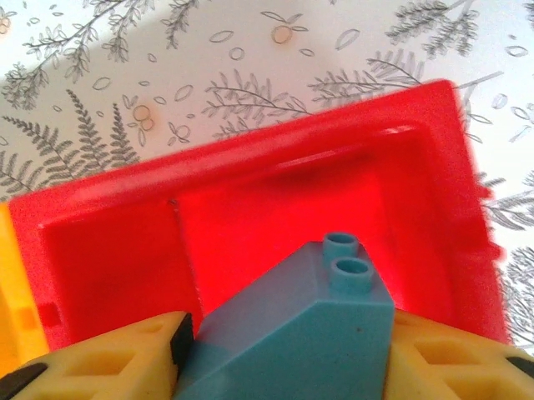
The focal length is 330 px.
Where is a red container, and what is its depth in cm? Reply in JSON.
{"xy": [125, 246], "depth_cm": 11.5}
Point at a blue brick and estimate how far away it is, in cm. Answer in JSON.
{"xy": [304, 333], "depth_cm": 6.5}
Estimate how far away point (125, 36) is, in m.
0.16
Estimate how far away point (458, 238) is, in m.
0.08
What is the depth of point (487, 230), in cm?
7.3
